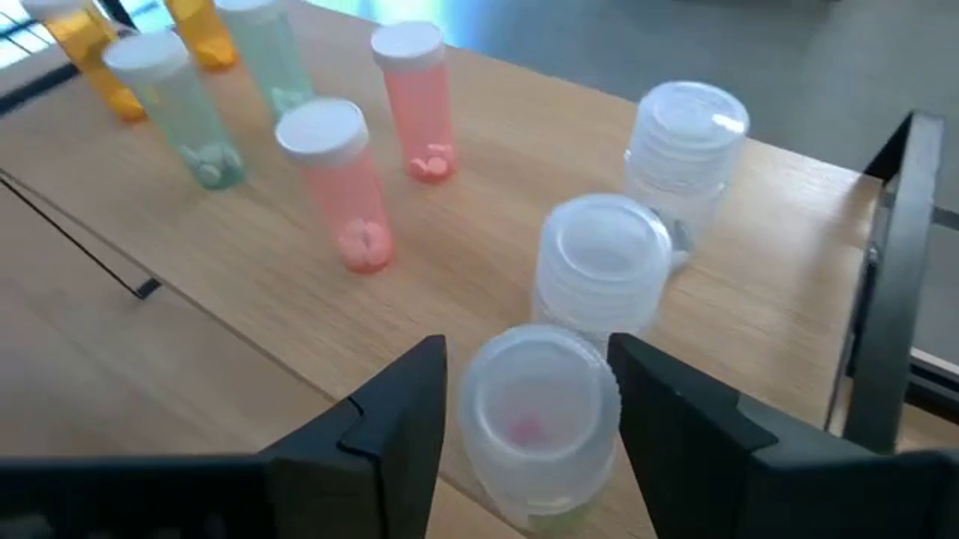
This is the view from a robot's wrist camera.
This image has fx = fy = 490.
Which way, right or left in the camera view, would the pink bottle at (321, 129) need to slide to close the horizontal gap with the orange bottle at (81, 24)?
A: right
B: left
B
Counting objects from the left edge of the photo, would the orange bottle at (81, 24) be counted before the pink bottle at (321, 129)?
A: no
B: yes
B
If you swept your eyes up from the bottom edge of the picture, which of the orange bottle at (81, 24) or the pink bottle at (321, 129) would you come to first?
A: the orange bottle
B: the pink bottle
B
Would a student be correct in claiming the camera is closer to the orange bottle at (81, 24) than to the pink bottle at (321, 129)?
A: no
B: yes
A
